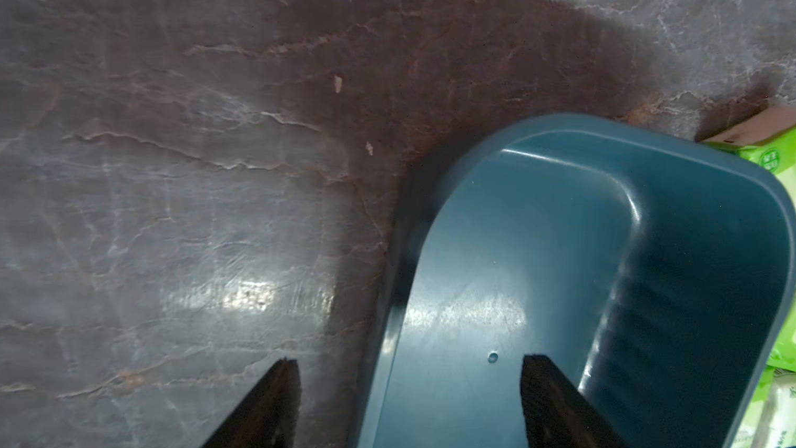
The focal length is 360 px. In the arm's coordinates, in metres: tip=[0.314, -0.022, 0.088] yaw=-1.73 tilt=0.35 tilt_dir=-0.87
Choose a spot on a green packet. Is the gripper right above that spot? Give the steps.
Green packet: pixel (781, 138)
Where the gripper would land: (374, 252)
Offset right in the image ~ 0.199 m
Offset up in the image ~ 0.048 m
Image right, in the arm's axes = (cos(yaw), sin(yaw)) = (cos(-1.73), sin(-1.73)) = (-0.159, -0.987)
Image up, in the arm's axes = (-sin(yaw), cos(yaw)) = (0.987, -0.159)
Move = offset right * image right + offset up * image up = 0.199 * (-0.159, -0.987) + 0.048 * (0.987, -0.159) = (0.016, -0.204) m
Goal = tip + move = (0.314, -0.022) + (0.016, -0.204) = (0.330, -0.226) m
Length of the move = sqrt(0.016**2 + (-0.204)**2) = 0.205 m
Lined up (within 0.02 m)? 0.205 >= 0.02, so no
